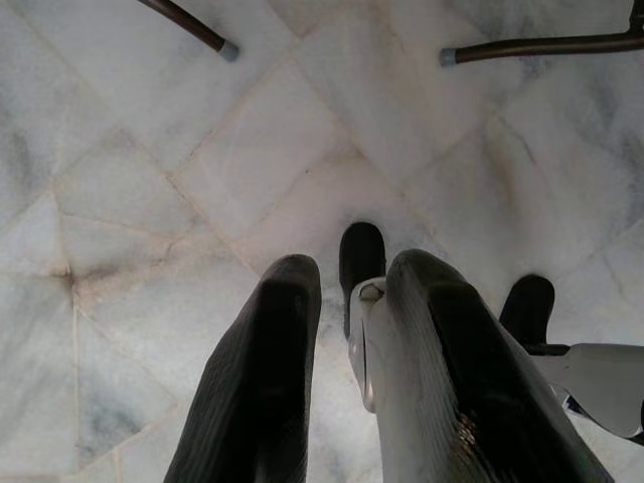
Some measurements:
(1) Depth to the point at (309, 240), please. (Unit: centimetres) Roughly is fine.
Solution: That's 65 centimetres.
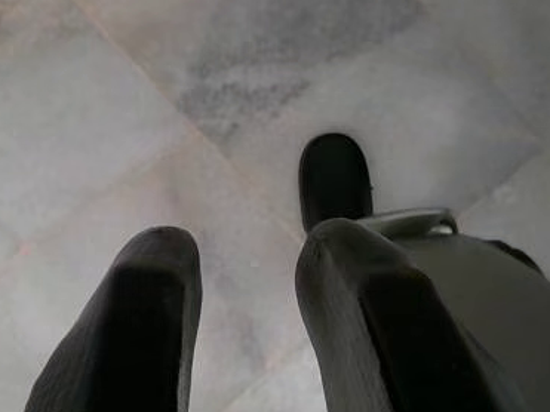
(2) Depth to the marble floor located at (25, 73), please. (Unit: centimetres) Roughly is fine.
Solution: That's 64 centimetres.
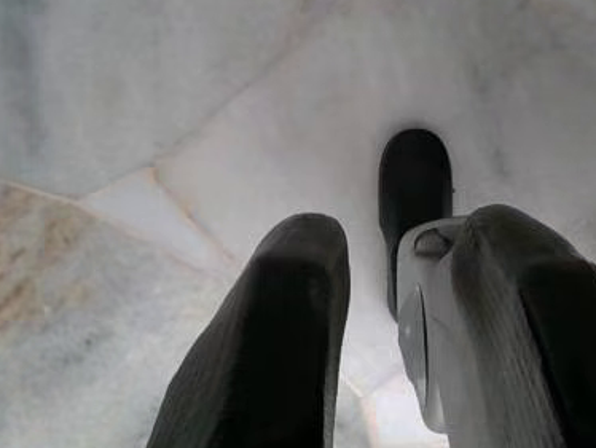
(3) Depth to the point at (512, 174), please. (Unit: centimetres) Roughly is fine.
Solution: That's 64 centimetres.
